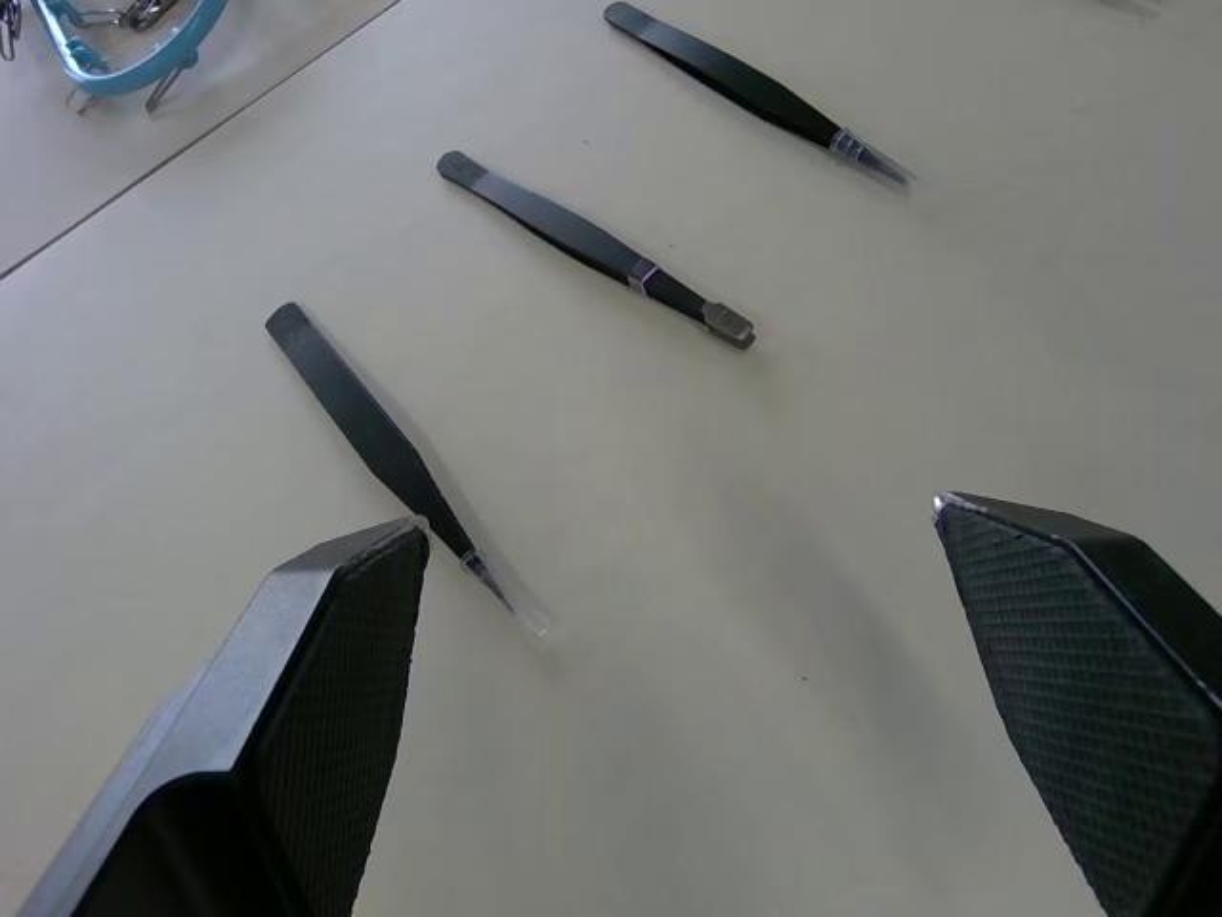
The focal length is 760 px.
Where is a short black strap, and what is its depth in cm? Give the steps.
Location: (340, 392)
Opposite edges: (353, 448), (391, 418)
Size in the image = sqrt((391 - 353)^2 + (448 - 418)^2) = 48 px
Physical size ≈ 1.2 cm
Depth = focal length * physical size / size in the image = 760 * 1.2 / 48 = 19.0 cm
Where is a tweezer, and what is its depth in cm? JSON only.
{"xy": [587, 243], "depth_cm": 19.9}
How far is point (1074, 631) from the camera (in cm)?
7.2
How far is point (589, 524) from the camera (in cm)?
17.2
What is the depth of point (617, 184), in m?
0.21
